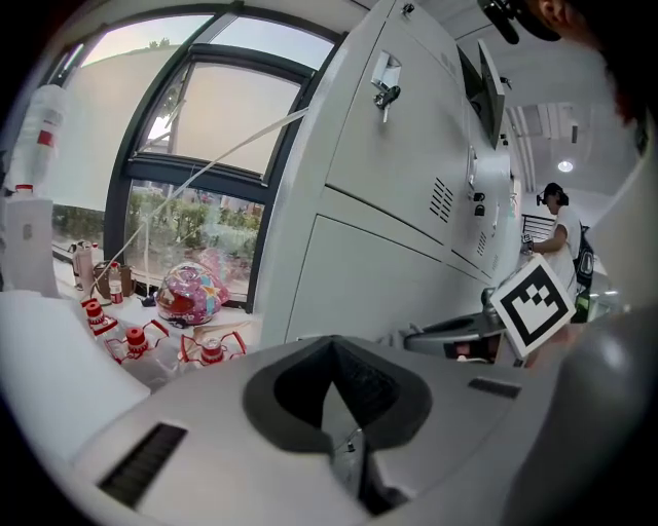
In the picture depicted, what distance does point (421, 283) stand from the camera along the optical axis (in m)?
0.250

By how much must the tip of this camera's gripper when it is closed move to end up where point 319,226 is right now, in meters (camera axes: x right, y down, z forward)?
(-0.019, -0.090, 0.046)

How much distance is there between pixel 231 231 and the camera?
842 millimetres

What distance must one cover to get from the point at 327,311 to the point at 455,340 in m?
0.151

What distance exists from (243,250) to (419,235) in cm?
96.5

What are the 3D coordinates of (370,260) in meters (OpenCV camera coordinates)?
(0.051, -0.002, 0.192)

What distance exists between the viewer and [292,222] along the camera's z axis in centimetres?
14.5

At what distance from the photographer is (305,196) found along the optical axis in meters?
0.143

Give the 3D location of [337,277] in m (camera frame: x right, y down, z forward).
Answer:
(0.009, 0.018, 0.180)

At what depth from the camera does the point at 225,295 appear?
0.658m

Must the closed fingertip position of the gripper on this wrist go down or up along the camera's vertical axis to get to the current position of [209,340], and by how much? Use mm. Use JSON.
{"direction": "down", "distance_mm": 198}

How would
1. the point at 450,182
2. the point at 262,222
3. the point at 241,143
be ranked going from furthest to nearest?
the point at 262,222 → the point at 241,143 → the point at 450,182

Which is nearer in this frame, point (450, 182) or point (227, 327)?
point (450, 182)

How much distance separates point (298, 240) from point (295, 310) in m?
0.079

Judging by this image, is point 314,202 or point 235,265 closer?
point 314,202

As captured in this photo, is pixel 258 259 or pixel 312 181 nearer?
pixel 312 181

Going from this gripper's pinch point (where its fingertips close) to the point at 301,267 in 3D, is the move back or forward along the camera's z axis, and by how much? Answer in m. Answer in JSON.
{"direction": "forward", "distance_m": 0.050}

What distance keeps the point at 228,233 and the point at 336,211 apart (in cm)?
93.4

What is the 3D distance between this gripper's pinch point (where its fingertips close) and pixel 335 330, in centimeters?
9.7

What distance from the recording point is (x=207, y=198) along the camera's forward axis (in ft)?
2.339

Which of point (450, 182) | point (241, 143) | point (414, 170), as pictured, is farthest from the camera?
point (241, 143)

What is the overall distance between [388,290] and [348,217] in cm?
12.5

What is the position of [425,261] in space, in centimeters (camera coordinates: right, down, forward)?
(16.2, -0.1, 24.0)

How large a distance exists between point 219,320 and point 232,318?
0.071 m

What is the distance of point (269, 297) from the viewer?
15.3cm

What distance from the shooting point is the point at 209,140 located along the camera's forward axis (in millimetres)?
577

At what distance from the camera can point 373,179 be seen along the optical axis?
166mm
